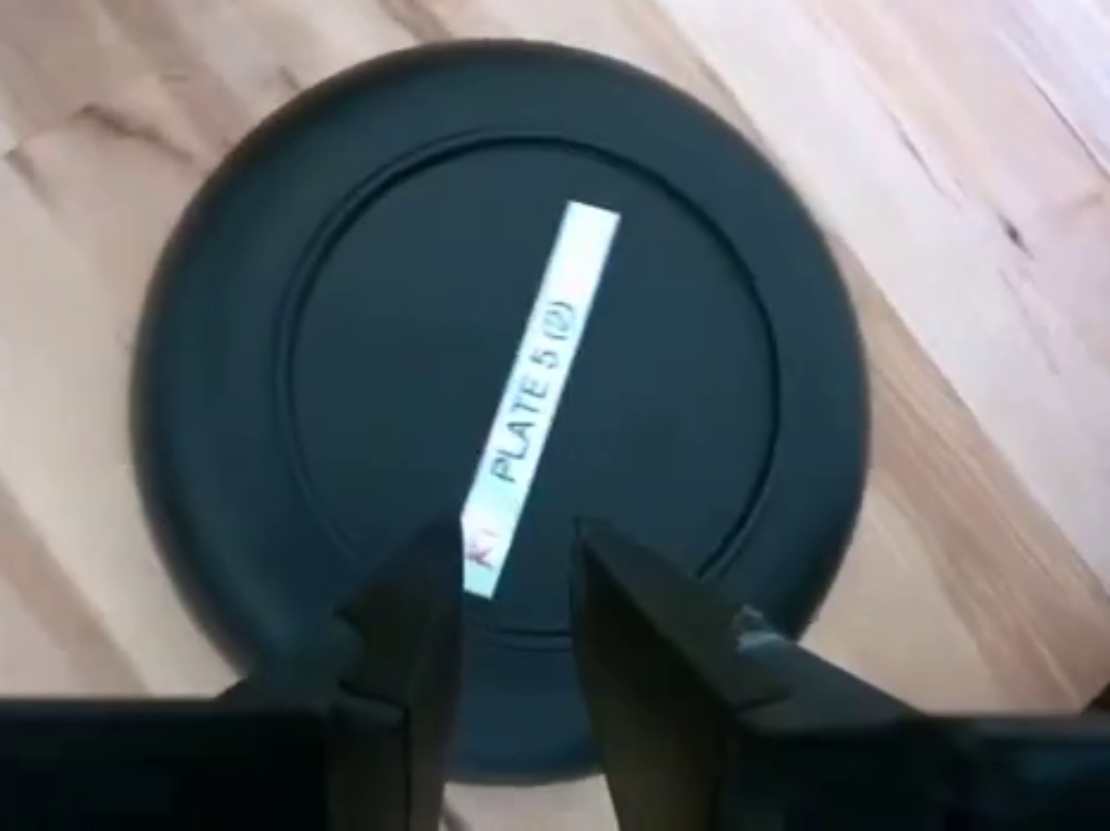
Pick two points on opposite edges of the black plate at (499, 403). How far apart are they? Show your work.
Real size ≈ 17.3 cm
Edges: (183, 222), (829, 575)
Size in the image = √((829 - 183)² + (575 - 222)²) = 736 px
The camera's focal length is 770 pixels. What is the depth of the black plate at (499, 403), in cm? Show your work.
Depth = focal length × real size / size in the image = 770 × 17.3 / 736 = 18.1 cm
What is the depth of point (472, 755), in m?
0.167
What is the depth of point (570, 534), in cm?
17.2
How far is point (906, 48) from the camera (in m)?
0.232
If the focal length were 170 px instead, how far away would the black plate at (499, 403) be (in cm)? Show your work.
Depth = focal length × real size / size in the image = 170 × 17.3 / 736 = 4.0 cm
